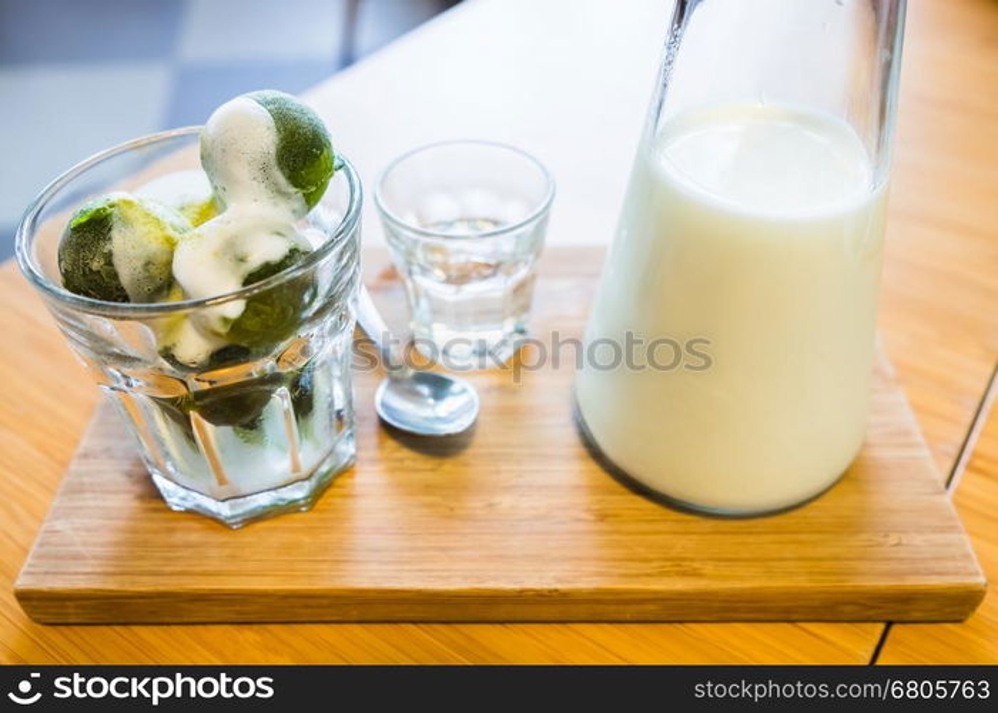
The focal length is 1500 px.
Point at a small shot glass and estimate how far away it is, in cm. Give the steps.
Position in the image: (466, 244)
Edge pixels: (461, 141), (472, 367)
Apparent size = sqrt((472 - 461)^2 + (367 - 141)^2) = 226 px
Real size ≈ 7.1 cm
Depth = focal length * real size / apparent size = 1500 * 7.1 / 226 = 47.1 cm
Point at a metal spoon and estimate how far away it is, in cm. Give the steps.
Position in the image: (415, 387)
Edge pixels: (357, 303), (455, 432)
Apparent size = sqrt((455 - 357)^2 + (432 - 303)^2) = 162 px
Real size ≈ 4.7 cm
Depth = focal length * real size / apparent size = 1500 * 4.7 / 162 = 43.5 cm
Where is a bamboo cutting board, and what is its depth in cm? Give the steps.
Position in the image: (501, 528)
Edge pixels: (37, 542), (957, 521)
Apparent size = sqrt((957 - 37)^2 + (542 - 521)^2) = 920 px
Real size ≈ 24.2 cm
Depth = focal length * real size / apparent size = 1500 * 24.2 / 920 = 39.5 cm
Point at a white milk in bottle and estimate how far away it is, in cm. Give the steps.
Position in the image: (750, 304)
Edge pixels: (705, 506), (776, 104)
Apparent size = sqrt((776 - 705)^2 + (506 - 104)^2) = 408 px
Real size ≈ 10.1 cm
Depth = focal length * real size / apparent size = 1500 * 10.1 / 408 = 37.1 cm
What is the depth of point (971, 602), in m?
0.387
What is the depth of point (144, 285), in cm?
35.6
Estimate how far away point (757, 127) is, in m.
0.366
